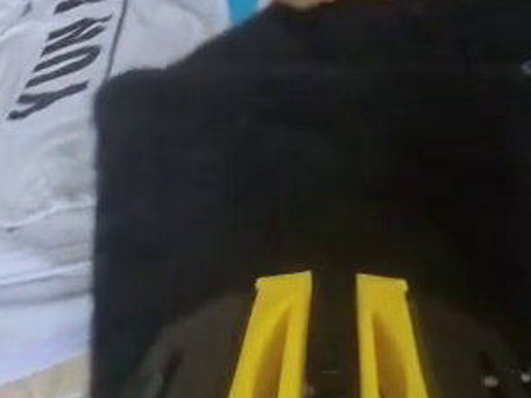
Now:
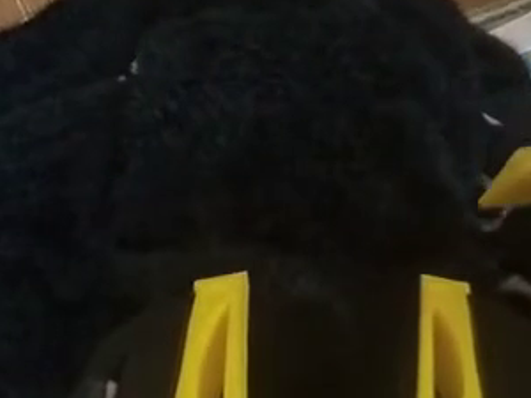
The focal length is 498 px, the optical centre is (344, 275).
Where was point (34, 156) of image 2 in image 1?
[458, 109]
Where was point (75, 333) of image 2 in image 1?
[489, 287]
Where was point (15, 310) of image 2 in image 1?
[425, 245]
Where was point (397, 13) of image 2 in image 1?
out of view
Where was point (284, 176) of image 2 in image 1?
out of view
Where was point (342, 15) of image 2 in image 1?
out of view
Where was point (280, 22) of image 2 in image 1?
out of view
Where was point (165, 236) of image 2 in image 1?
out of view
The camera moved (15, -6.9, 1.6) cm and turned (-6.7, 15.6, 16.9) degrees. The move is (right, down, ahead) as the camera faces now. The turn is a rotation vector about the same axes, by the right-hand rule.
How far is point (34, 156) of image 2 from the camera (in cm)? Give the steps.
Same point in image 1: (458, 109)
Lens distortion: too large to triangulate
Estimated depth ≈ 27.7 cm
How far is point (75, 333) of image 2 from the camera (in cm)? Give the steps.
Same point in image 1: (489, 287)
Lens distortion: too large to triangulate
Estimated depth ≈ 25.4 cm
